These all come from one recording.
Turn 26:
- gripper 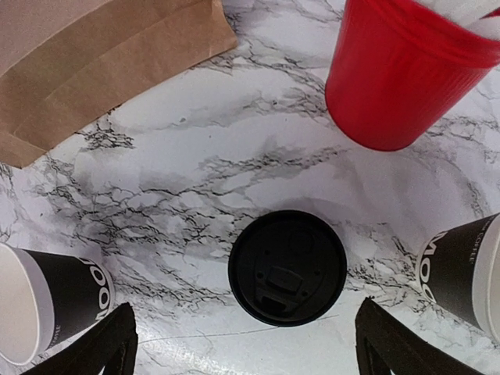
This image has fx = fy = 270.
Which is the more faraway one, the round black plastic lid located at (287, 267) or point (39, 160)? point (39, 160)
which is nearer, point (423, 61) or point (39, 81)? point (423, 61)
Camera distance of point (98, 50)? ~19.0 cm
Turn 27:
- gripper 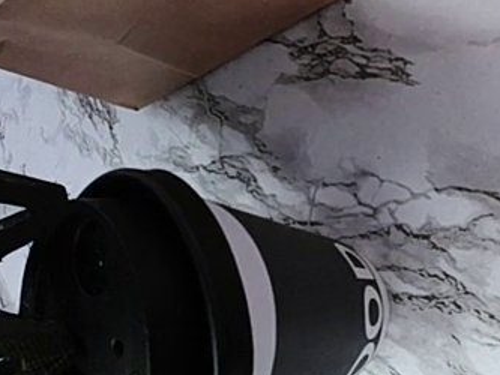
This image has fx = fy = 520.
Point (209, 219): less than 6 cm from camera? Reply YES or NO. NO
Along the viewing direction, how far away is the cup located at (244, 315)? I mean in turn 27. ~11.9 cm
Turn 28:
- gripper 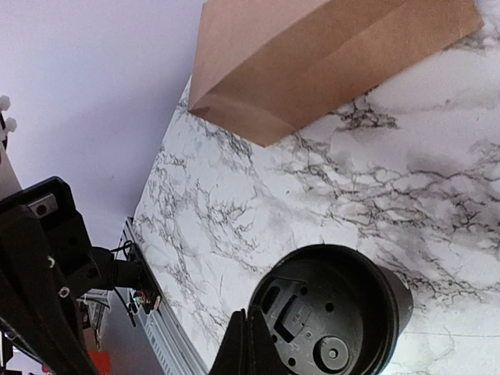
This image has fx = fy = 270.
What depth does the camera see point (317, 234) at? ~26.6 cm
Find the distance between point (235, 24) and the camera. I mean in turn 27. ~24.9 cm
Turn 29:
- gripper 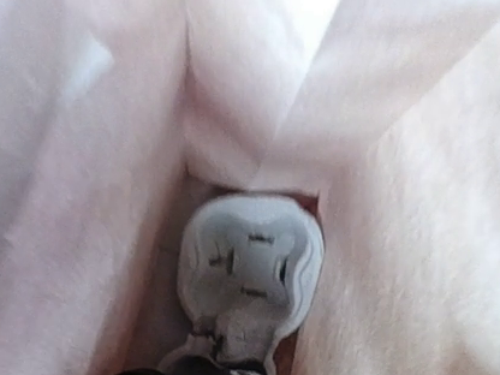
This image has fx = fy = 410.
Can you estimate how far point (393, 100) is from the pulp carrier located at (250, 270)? ~17.6 cm
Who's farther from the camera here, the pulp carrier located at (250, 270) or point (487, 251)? the pulp carrier located at (250, 270)
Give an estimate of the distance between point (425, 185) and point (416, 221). ~1.6 cm
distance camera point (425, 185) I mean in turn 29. ~15.8 cm
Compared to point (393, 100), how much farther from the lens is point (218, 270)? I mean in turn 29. ~14.4 cm
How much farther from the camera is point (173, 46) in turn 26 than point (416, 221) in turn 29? 6.9 cm
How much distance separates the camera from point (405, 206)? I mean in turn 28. ~20.3 cm
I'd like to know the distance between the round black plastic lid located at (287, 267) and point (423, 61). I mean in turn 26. ~15.3 cm
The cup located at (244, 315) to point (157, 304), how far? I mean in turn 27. ~2.1 cm
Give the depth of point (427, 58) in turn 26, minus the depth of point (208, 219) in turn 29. -20.4 cm
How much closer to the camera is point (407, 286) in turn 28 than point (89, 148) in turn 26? 7.5 cm
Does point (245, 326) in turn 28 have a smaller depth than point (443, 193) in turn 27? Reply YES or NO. YES
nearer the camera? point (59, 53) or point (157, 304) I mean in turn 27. point (157, 304)
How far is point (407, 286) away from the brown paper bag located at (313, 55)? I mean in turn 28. ~21.8 cm
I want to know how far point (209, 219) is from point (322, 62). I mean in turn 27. ~13.6 cm
